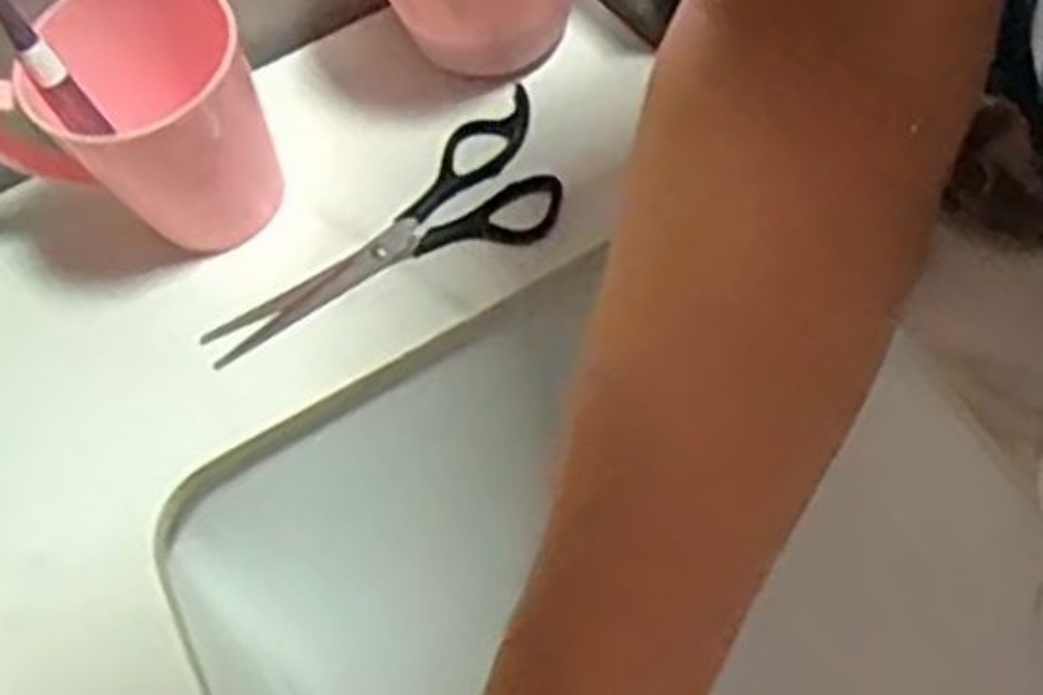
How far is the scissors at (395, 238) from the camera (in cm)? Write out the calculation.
Edges: (212, 369), (527, 138)
Physical size parallel to the image plane ≈ 17.7 cm
Size in the image = √((527 - 212)² + (369 - 138)²) = 391 px
Focal length ≈ 1300 px
Depth = focal length × physical size / size in the image = 1300 × 17.7 / 391 = 58.8 cm
